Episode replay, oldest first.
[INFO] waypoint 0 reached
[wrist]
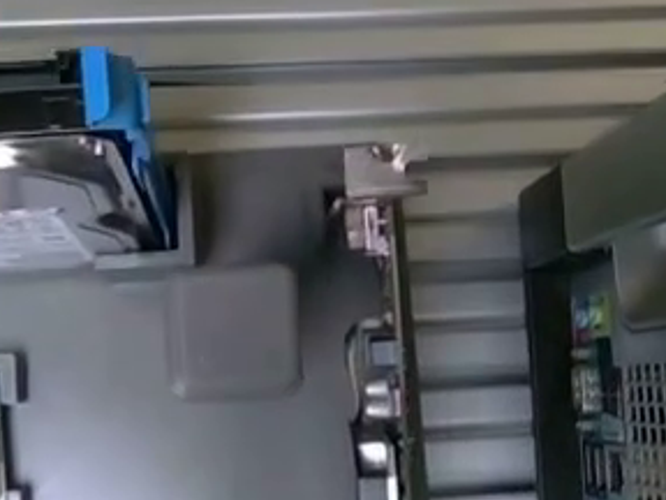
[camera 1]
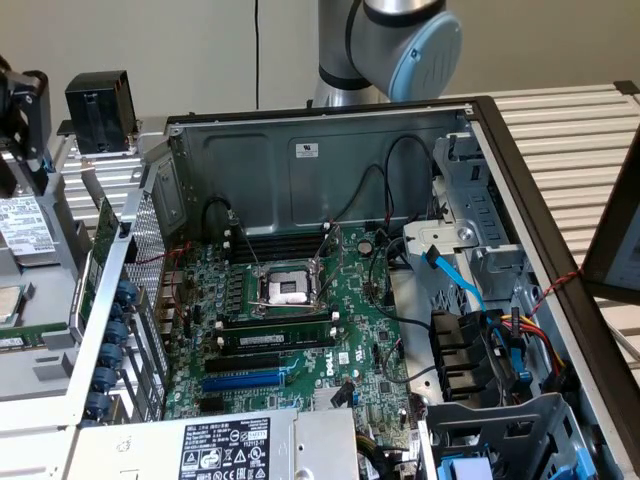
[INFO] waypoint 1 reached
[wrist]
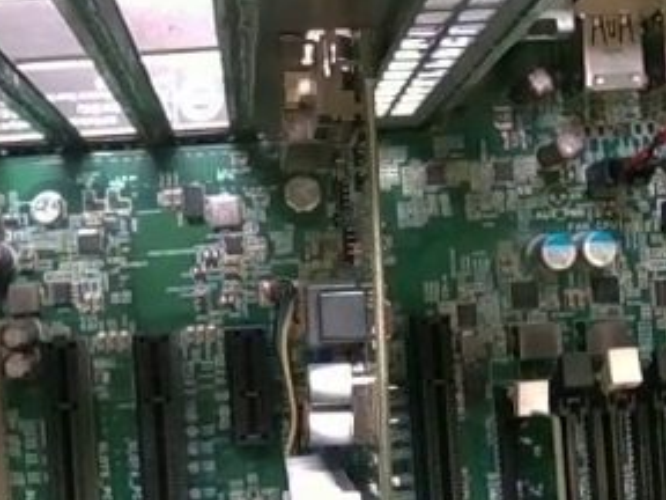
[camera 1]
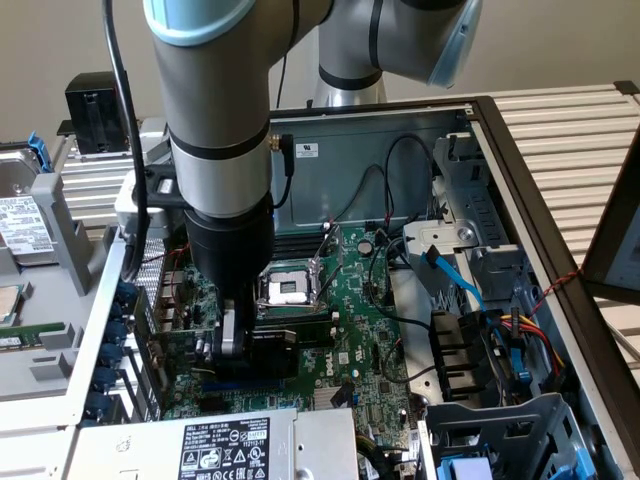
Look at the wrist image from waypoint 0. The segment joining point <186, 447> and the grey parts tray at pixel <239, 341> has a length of 14.4 centimeters.
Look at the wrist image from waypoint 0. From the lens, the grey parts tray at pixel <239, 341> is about 19.1 centimeters away.
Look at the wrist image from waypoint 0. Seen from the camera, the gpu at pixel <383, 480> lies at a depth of 25.1 centimeters.
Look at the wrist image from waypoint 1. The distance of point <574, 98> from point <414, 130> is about 3.7 centimeters.
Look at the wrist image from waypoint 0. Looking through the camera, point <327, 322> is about 33.5 centimeters away.
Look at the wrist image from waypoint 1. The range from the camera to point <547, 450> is 21.0 centimeters.
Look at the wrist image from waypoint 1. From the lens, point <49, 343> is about 19.6 centimeters away.
